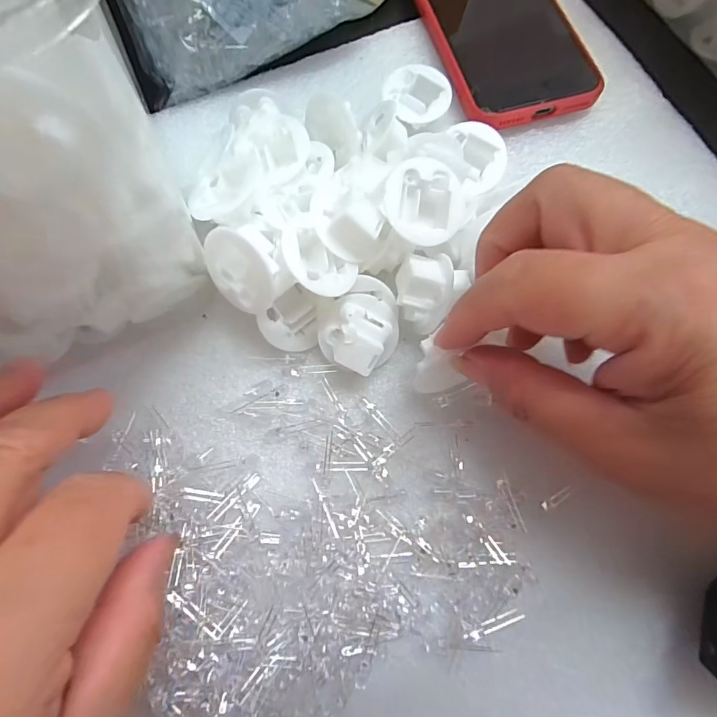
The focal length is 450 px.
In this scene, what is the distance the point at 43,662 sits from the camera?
0.305ft

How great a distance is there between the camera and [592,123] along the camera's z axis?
227mm

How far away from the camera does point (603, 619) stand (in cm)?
16.4

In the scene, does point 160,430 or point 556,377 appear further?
point 160,430

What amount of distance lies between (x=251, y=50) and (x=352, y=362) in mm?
169

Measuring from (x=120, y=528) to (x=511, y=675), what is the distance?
14.4 cm

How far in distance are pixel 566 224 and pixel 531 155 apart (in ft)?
0.384

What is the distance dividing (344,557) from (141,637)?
2.75 inches

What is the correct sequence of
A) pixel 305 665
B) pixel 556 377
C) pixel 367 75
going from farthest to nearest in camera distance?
1. pixel 367 75
2. pixel 305 665
3. pixel 556 377

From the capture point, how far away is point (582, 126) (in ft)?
0.744

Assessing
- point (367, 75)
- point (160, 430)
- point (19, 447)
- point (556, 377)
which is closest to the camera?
point (19, 447)

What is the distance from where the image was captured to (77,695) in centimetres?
10.6

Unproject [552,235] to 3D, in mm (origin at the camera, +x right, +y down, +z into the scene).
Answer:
(57, -36, 132)

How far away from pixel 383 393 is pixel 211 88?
18.2 centimetres

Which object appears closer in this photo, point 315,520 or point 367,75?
point 315,520

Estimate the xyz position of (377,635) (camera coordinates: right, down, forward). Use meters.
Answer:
(0.007, 0.100, 0.161)

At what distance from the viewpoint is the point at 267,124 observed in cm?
19.3

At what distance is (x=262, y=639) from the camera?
0.516ft

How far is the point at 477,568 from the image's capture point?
0.166 m

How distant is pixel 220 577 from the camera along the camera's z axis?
16.1 cm

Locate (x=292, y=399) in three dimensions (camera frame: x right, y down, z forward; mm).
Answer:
(-28, 17, 188)

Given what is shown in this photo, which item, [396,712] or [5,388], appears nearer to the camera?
[5,388]

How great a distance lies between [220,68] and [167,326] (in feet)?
0.445
